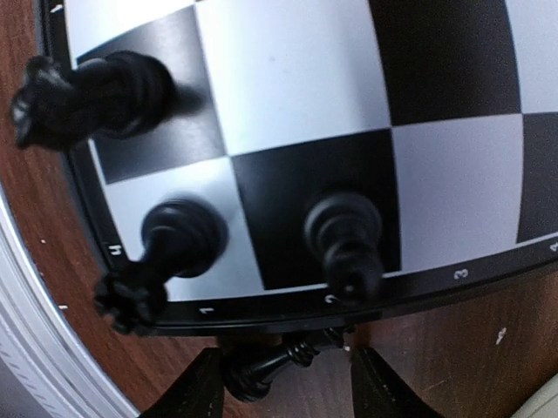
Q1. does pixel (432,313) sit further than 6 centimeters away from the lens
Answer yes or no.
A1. yes

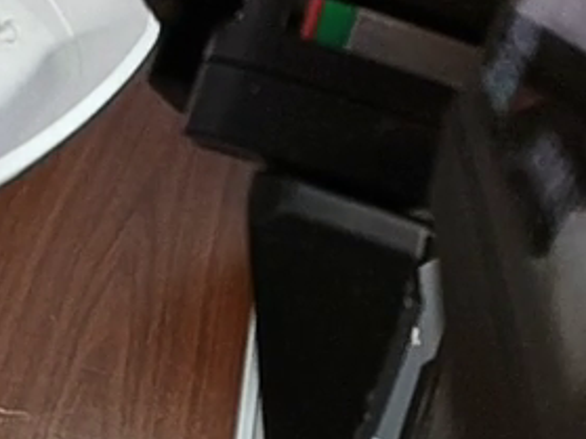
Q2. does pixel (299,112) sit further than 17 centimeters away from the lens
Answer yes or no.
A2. no

